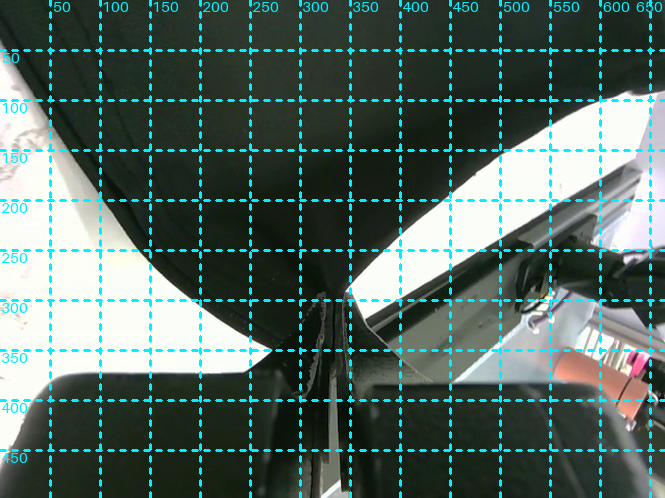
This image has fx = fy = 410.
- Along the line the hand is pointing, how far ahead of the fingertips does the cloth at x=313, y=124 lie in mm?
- 88 millimeters
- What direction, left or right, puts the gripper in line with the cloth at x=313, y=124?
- left
